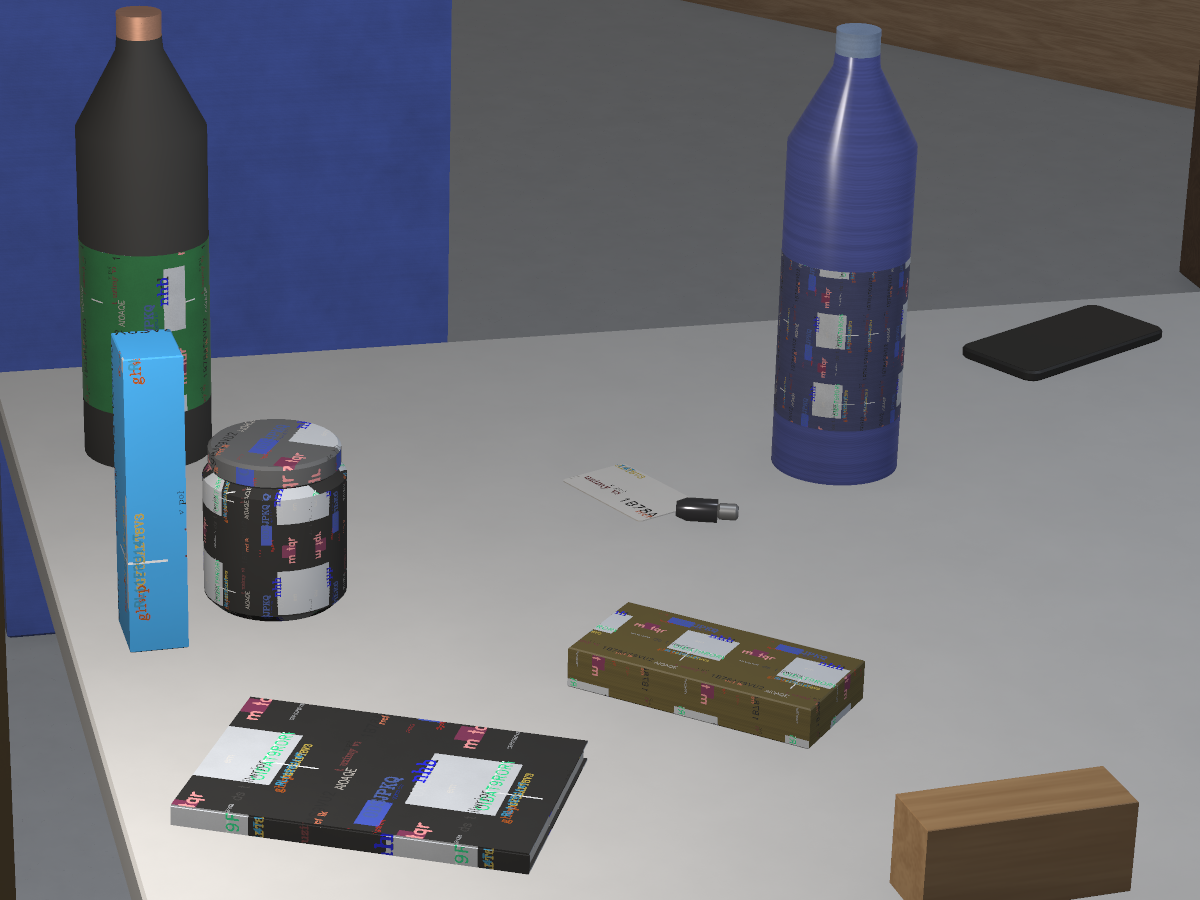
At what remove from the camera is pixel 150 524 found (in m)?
2.071

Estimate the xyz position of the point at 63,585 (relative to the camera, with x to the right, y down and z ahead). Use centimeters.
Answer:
(-34.0, 8.6, 218.7)

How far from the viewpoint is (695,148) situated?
221.58 inches

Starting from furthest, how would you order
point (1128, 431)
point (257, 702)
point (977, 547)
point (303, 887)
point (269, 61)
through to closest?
point (269, 61)
point (1128, 431)
point (977, 547)
point (257, 702)
point (303, 887)

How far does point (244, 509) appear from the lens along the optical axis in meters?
2.114

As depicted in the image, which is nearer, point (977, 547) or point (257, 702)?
point (257, 702)

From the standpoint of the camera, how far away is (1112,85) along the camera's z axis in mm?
5996

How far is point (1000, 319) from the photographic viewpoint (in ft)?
8.837

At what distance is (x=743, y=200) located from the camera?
5383 millimetres

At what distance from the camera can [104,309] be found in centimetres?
232.6

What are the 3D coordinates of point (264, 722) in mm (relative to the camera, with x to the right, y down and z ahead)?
(-193, 157, 1991)

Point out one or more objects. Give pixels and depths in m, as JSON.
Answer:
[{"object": "block", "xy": [1016, 839], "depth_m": 1.825}, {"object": "box", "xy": [150, 489], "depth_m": 2.062}]

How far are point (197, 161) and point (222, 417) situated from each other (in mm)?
228

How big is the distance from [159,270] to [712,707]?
53.3 centimetres

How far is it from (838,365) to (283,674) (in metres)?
0.480

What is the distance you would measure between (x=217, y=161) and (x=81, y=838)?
2.475 feet

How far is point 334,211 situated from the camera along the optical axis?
376.3 centimetres

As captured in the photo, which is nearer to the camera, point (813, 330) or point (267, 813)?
point (267, 813)
